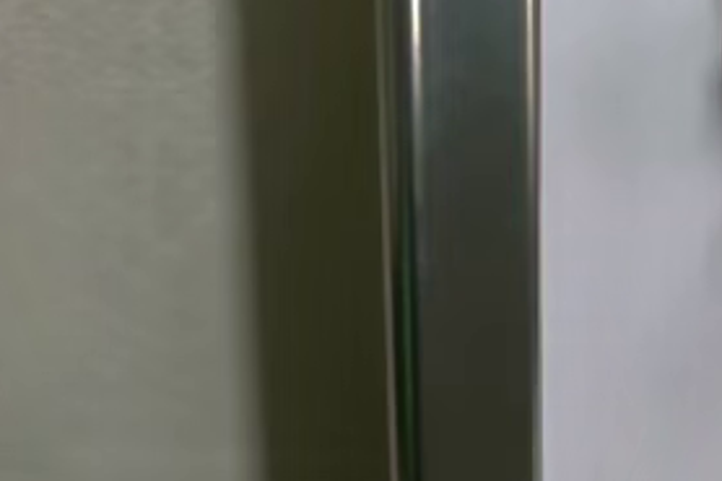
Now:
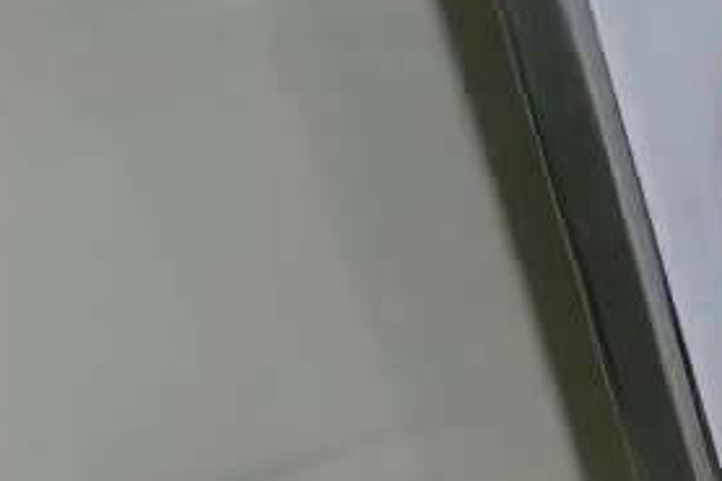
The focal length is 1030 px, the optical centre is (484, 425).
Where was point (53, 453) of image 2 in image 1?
out of view
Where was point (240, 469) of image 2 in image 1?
out of view
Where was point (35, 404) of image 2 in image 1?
out of view
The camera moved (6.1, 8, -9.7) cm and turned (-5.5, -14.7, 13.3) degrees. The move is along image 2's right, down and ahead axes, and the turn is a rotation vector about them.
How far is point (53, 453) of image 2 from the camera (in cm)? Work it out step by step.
Same point in image 1: out of view, so can't triangulate
Estimated depth ≈ 21.6 cm
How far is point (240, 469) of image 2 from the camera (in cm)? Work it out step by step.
Same point in image 1: out of view, so can't triangulate
Estimated depth ≈ 22.6 cm
